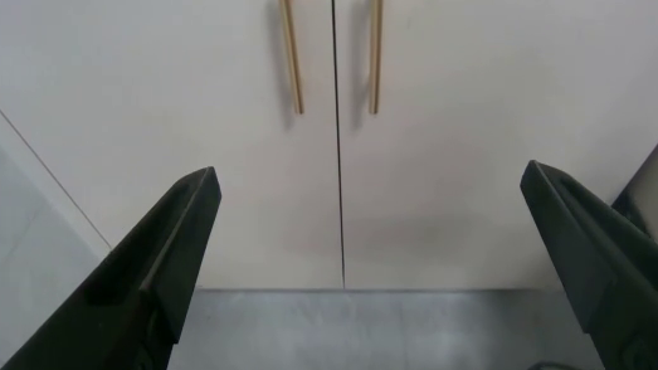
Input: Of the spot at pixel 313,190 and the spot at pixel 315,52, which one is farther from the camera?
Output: The spot at pixel 313,190
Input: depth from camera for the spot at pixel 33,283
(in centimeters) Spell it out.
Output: Fifty-three centimetres
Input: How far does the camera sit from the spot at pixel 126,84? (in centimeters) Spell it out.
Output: Forty-three centimetres
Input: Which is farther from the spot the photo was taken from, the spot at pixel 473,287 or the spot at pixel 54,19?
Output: The spot at pixel 473,287
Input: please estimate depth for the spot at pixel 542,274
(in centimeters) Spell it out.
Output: Seventy-one centimetres
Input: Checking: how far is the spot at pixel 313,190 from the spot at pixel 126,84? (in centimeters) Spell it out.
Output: Twenty-five centimetres
